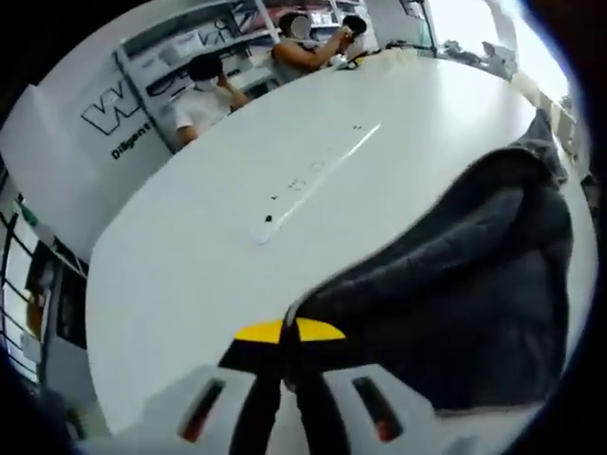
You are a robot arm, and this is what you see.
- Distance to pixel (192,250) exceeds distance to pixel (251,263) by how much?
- around 5.0 centimetres
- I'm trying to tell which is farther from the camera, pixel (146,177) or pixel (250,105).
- pixel (146,177)
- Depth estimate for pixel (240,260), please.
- around 24.1 centimetres
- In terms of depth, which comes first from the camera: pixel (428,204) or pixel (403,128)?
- pixel (428,204)
